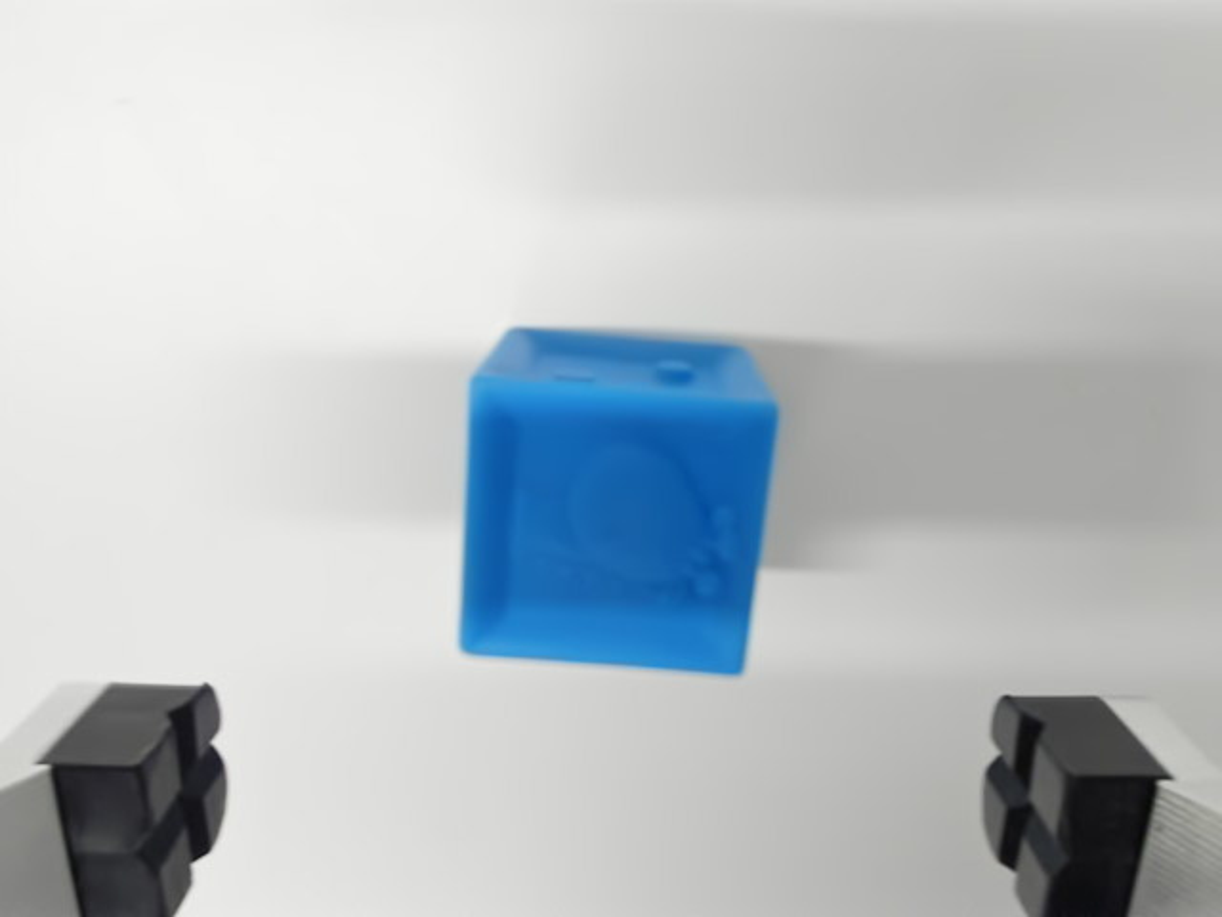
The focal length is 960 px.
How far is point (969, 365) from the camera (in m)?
0.214
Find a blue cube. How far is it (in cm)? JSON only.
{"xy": [621, 467], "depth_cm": 16.7}
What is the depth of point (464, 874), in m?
0.252
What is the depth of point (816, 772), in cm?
24.3
